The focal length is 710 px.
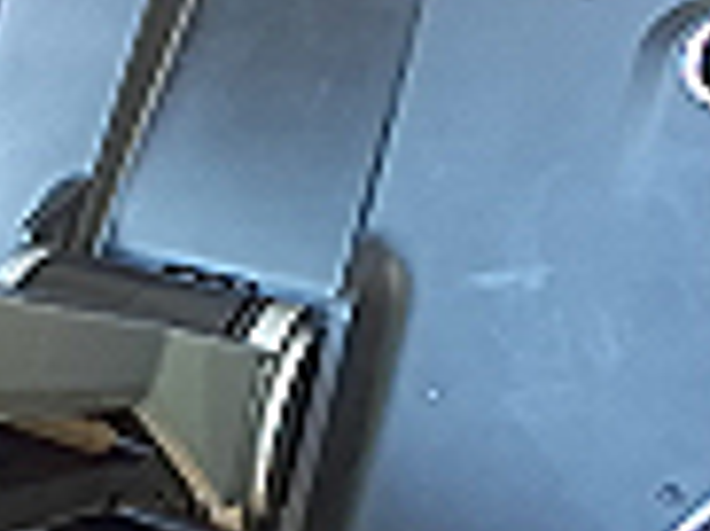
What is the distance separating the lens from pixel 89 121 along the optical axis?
0.504 metres

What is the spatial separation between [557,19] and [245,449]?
1.035 ft

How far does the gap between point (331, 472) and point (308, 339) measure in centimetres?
8.2

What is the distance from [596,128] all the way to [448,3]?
0.413ft

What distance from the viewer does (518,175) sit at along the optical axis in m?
0.432

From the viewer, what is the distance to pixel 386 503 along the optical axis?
0.393m

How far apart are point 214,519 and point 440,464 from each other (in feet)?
0.437

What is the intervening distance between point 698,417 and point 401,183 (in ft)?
0.667

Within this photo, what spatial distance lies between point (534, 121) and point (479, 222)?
6.9cm

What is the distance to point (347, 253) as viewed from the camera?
0.455m

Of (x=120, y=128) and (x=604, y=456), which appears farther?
(x=120, y=128)

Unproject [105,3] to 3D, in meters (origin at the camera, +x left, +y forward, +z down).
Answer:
(0.189, 0.521, -0.199)

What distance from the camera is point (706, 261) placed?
0.405 m

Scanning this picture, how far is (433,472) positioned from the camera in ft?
1.297

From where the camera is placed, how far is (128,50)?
1.656ft

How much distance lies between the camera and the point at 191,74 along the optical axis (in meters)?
0.516

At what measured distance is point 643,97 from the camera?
428mm

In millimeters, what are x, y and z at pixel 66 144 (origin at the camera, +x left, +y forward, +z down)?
(214, 503, -91)

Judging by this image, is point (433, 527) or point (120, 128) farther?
point (120, 128)

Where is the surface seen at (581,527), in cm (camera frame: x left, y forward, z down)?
(-11.7, 38.4, 13.7)

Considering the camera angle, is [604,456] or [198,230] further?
[198,230]
